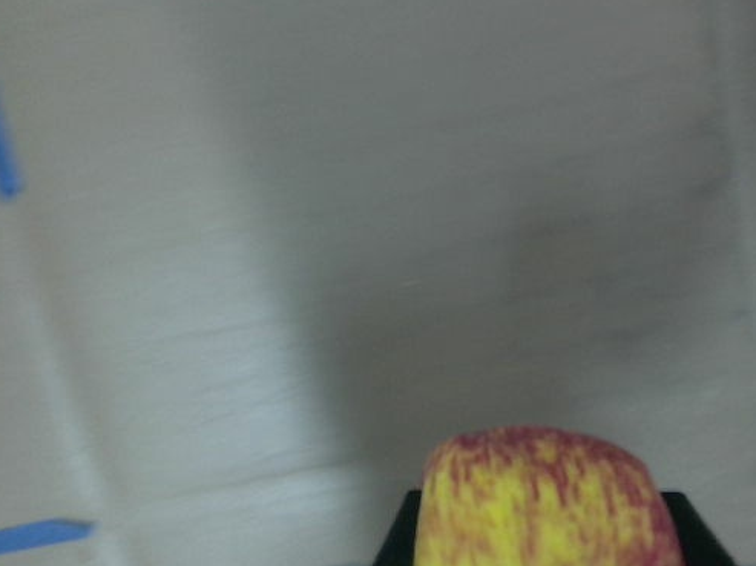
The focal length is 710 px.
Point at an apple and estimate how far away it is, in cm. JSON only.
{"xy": [548, 554], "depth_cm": 11.4}
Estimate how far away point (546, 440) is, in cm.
13.8
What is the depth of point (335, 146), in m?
0.209
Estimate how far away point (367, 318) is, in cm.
21.8
